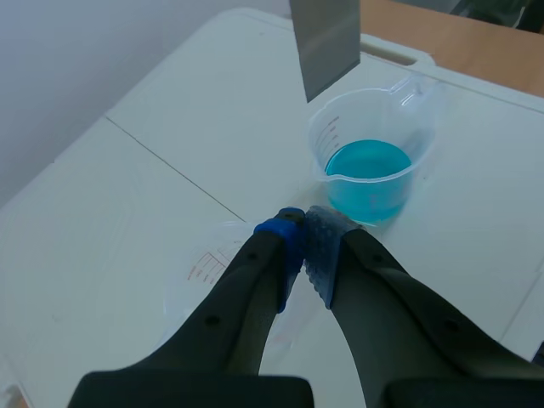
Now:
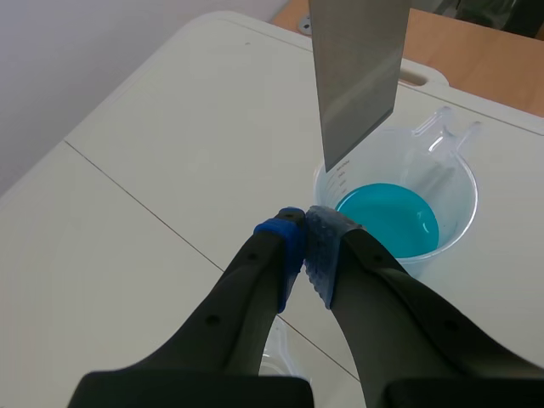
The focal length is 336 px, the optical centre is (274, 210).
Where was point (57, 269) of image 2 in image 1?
[98, 217]
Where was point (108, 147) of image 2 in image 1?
[141, 120]
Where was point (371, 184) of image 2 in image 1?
[360, 140]
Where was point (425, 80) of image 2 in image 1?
[413, 60]
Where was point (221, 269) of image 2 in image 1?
[234, 214]
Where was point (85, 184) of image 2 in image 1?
[122, 150]
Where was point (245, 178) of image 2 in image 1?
[257, 143]
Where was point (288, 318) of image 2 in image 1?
hidden
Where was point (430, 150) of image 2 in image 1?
[404, 107]
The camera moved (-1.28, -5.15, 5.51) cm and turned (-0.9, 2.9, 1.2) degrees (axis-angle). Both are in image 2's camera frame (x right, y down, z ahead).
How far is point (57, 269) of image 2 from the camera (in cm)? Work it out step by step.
Match in image 1: (98, 217)
Lens distortion: small
Without the rotation = (98, 217) rotated by (0.9, -2.9, -1.2) degrees = (76, 216)
Shift in y = 216 − 269 = -53 px
Pixels from centre = 216 − 210 = 6 px
Depth = (focal length × move down − pixels from centre × move ahead) / shift = (336 × (-5.15) − 6 × 5.51) / (-53) = (-1730.4 − 33.06) / (-53) = -1763.46 / (-53) = 33.3 cm
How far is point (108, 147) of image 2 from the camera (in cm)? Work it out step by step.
Match in image 1: (141, 120)
Lens distortion: small
Without the rotation = (141, 120) rotated by (0.9, -2.9, -1.2) degrees = (118, 115)
Shift in y = 115 − 147 = -32 px
Pixels from centre = 115 − 210 = -95 px
Depth = (focal length × move down − pixels from centre × move ahead) / shift = (336 × (-5.15) − (-95) × 5.51) / (-32) = (-1730.4 − (-523.45)) / (-32) = -1206.95 / (-32) = 37.7 cm
